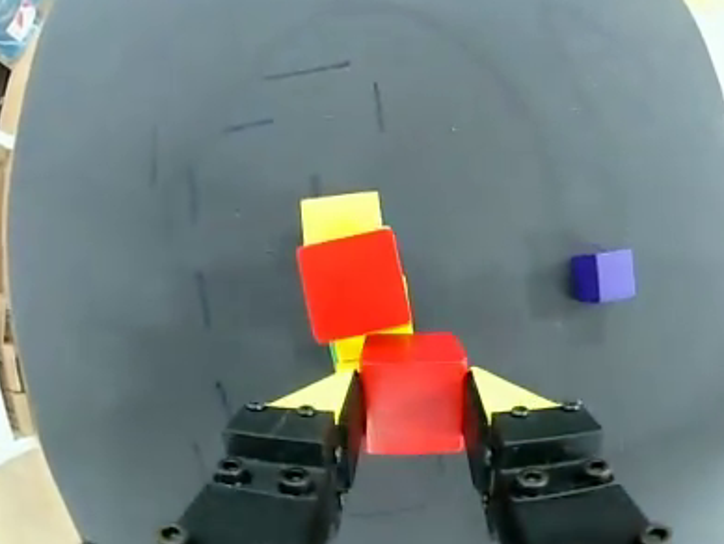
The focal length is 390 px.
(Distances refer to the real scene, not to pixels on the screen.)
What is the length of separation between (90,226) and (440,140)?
262 millimetres

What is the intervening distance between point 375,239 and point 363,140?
140 millimetres

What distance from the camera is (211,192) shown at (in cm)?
24.0

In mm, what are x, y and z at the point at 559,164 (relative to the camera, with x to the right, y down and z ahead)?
(132, -70, 232)

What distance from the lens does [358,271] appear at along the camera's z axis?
11.7cm

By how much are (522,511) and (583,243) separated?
0.736 feet

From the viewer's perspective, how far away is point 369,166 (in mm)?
236

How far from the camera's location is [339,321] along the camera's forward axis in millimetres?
117

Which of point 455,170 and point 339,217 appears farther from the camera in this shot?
point 455,170

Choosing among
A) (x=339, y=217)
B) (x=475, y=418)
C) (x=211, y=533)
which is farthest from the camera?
(x=339, y=217)

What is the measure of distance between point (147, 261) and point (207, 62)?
0.148 metres

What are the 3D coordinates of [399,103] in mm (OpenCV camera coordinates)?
(23, -109, 237)

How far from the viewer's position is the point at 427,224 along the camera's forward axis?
235 millimetres

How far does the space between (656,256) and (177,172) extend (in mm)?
347

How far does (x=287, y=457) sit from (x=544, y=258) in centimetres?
21.2

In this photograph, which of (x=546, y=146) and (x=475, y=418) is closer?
(x=475, y=418)

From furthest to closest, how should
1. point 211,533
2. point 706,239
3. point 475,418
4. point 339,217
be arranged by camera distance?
1. point 706,239
2. point 339,217
3. point 475,418
4. point 211,533

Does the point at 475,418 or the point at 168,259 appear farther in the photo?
the point at 168,259

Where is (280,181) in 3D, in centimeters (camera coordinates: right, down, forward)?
(-5.2, -5.5, 23.8)

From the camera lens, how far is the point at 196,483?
237mm

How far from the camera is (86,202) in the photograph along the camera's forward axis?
24.3 cm

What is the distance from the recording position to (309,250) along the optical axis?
11.7 centimetres

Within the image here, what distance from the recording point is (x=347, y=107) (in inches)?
9.36
